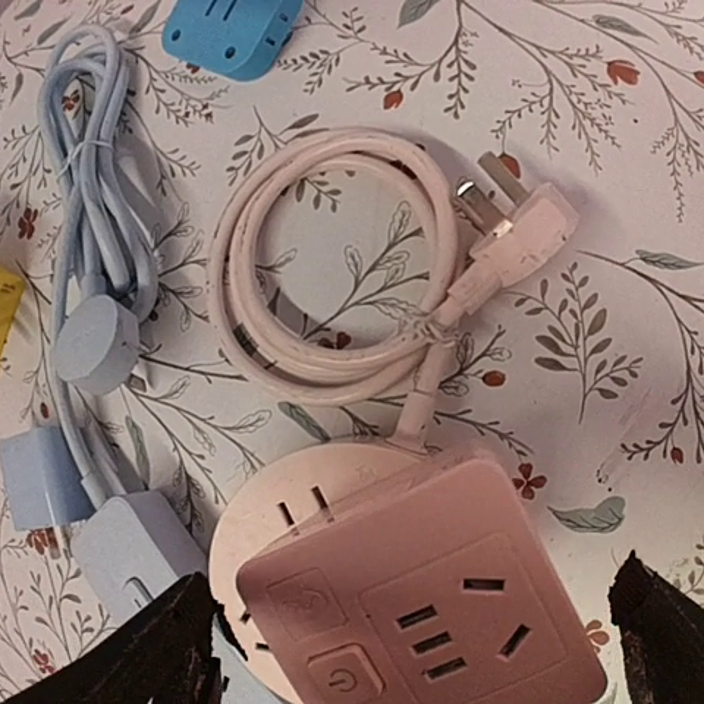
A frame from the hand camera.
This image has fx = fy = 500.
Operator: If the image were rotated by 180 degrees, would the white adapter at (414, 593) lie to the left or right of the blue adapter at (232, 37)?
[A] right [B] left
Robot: B
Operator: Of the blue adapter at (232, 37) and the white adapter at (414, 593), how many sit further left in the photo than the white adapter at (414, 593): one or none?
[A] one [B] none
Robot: A
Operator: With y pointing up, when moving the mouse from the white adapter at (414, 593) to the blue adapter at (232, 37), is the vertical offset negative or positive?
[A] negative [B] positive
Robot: B
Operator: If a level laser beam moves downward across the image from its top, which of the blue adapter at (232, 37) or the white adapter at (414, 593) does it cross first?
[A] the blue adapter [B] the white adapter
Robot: A
